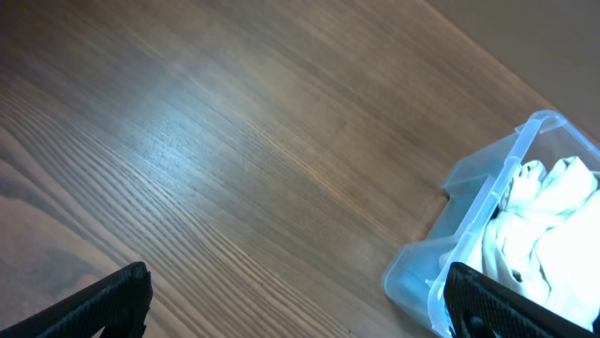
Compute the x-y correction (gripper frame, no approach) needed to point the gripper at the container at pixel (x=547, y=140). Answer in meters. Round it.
To line the gripper up with the container at pixel (x=547, y=140) in its own frame, it should move 0.29 m to the right and 0.05 m down.

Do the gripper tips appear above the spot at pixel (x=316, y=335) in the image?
Yes.

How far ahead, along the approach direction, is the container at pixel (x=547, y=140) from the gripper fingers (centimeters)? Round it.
Along the gripper's pointing direction, the container at pixel (x=547, y=140) lies ahead of the fingertips by 26 cm.

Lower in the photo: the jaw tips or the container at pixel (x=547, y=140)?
In the photo, the jaw tips appear lower than the container at pixel (x=547, y=140).

